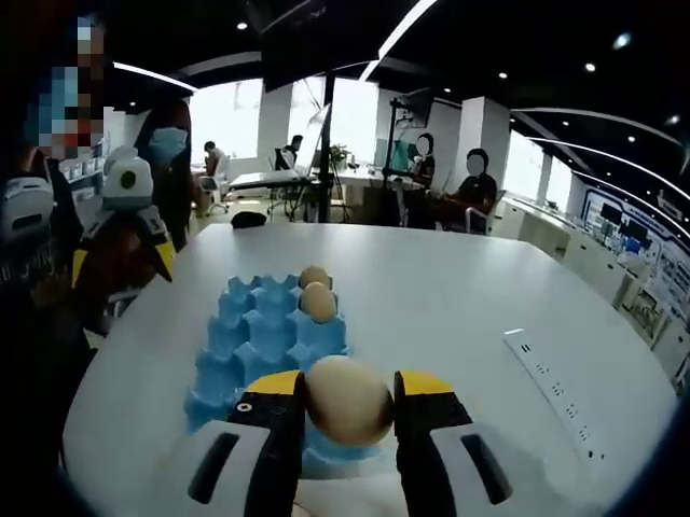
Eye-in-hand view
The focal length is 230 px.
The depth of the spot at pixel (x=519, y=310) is 32 cm.
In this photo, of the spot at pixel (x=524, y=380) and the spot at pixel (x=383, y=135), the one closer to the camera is the spot at pixel (x=524, y=380).
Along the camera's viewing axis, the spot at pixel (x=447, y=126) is 395 cm out.
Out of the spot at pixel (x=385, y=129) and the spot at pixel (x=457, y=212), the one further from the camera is the spot at pixel (x=385, y=129).
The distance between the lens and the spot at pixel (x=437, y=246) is 56 cm.
